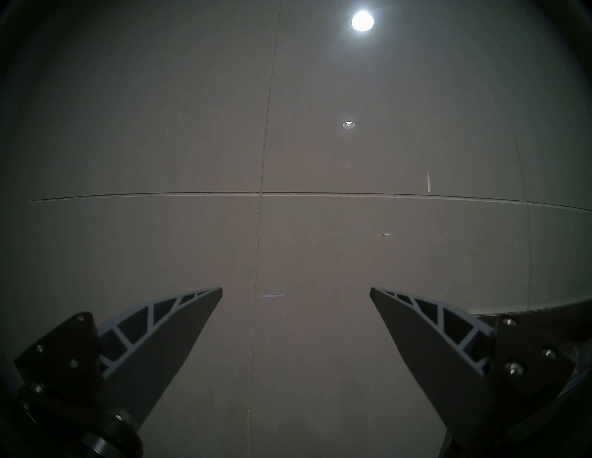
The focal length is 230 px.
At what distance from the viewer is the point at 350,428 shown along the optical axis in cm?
20.2

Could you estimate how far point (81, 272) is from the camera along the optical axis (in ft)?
0.881

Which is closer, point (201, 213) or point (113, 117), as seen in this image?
point (201, 213)

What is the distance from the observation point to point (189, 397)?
228 mm

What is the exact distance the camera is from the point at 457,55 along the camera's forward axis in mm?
233

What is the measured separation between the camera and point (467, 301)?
20.2 centimetres

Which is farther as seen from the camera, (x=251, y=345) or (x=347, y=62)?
(x=347, y=62)

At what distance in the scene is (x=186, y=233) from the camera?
0.251 metres

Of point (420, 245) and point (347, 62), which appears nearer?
point (420, 245)

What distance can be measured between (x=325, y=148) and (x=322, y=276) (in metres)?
0.137

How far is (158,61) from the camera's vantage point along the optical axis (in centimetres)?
29.2

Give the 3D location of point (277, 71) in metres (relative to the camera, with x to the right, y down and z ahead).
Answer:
(-0.022, -0.198, 0.261)

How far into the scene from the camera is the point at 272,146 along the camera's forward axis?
0.250 metres

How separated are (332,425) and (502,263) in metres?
0.244

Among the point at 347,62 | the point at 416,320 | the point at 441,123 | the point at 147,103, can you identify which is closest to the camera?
the point at 416,320

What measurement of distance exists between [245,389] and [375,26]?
1.552 feet

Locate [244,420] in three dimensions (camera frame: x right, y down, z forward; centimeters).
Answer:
(-5.6, 20.9, 21.7)

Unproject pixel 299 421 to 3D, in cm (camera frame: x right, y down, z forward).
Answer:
(0.4, 20.1, 21.0)

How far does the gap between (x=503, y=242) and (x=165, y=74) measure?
48.2 centimetres

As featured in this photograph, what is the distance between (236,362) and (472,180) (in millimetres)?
316

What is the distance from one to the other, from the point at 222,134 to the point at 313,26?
0.196 meters

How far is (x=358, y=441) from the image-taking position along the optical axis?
199mm

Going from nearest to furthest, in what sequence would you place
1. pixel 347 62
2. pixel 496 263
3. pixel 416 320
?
pixel 416 320
pixel 496 263
pixel 347 62
